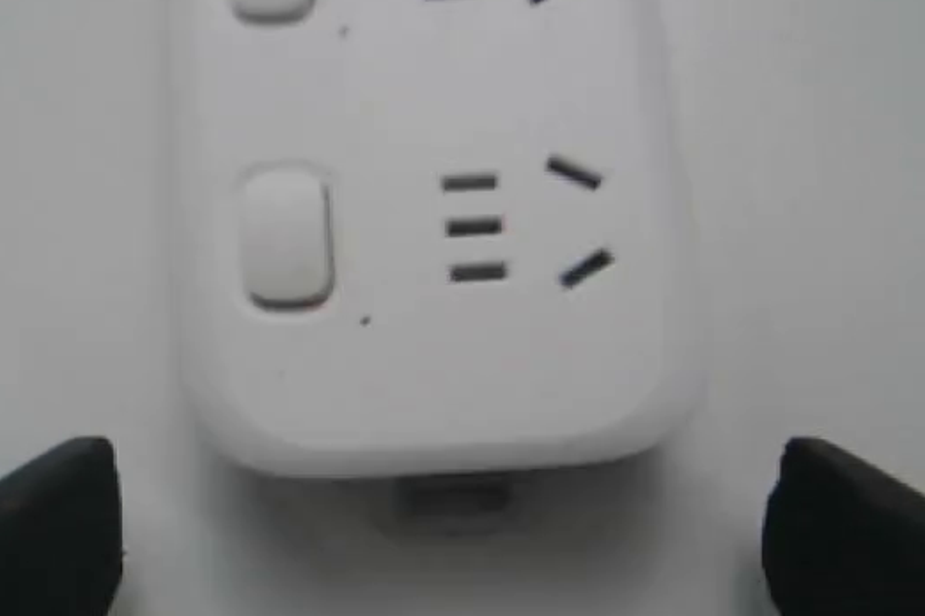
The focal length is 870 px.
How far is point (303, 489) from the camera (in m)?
0.135
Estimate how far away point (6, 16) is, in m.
0.151
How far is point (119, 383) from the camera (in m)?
0.139
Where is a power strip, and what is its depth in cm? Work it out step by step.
Location: (435, 227)
Endpoints: (178, 196), (684, 196)
Apparent span = 684 - 178 = 506 px
Real span ≈ 6.3 cm
Depth = focal length * real span / apparent span = 870 * 6.3 / 506 = 10.8 cm
